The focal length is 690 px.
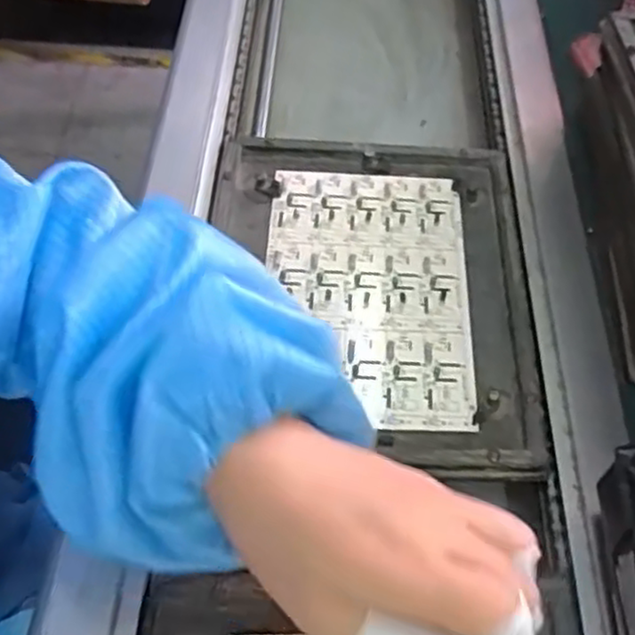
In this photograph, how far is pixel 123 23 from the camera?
1.893 metres

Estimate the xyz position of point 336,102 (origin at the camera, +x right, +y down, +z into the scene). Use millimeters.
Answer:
(26, -234, 742)

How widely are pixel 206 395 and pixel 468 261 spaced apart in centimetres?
24.5

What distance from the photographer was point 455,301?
1.432 feet

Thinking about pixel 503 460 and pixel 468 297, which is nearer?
pixel 503 460

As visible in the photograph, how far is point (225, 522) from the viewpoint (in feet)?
0.876

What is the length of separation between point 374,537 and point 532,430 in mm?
170

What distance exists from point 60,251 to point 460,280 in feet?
0.778

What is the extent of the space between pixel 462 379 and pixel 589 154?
0.202 m

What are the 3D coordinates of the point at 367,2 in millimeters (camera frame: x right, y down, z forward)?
(64, -369, 789)

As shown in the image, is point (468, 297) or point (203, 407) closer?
point (203, 407)

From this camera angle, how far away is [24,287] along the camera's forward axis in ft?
1.081

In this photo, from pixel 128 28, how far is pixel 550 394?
1.819 m

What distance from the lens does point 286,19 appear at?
78.1cm

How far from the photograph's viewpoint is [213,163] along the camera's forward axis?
51.8cm

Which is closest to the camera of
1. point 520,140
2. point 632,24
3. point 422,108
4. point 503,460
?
point 503,460

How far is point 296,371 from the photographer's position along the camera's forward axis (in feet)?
0.898

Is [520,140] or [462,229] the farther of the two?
[520,140]

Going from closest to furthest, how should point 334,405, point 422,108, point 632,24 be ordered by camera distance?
point 334,405 → point 632,24 → point 422,108

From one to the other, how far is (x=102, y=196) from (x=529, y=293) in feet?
0.856

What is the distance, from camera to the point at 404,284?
444 mm

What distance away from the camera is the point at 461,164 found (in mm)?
495

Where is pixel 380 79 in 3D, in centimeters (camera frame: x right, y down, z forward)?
(7.1, -25.3, 71.7)
